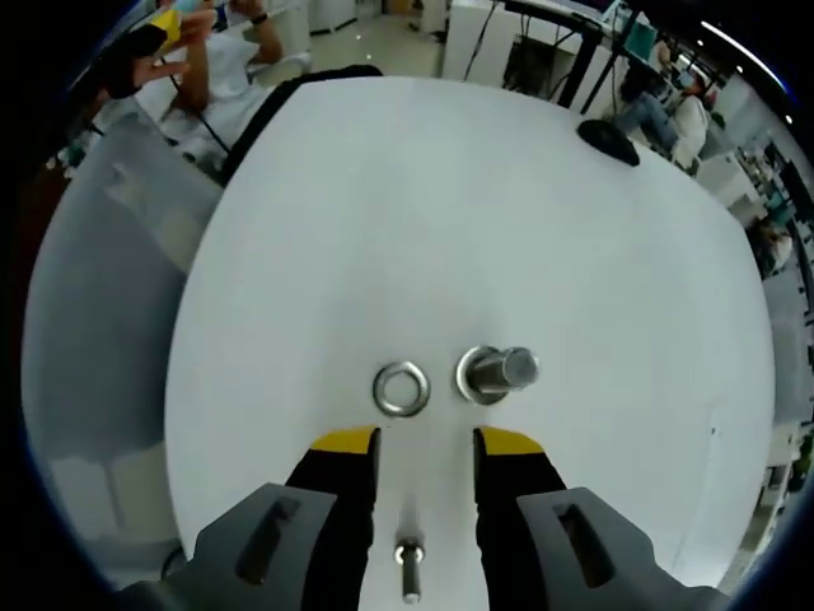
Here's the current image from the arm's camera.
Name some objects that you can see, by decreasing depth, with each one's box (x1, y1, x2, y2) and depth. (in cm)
- black computer mouse: [577, 120, 640, 167], 24.1 cm
- metal ring: [455, 346, 507, 406], 16.6 cm
- metal ring: [373, 362, 430, 418], 15.7 cm
- metal bolt: [455, 346, 539, 405], 12.7 cm

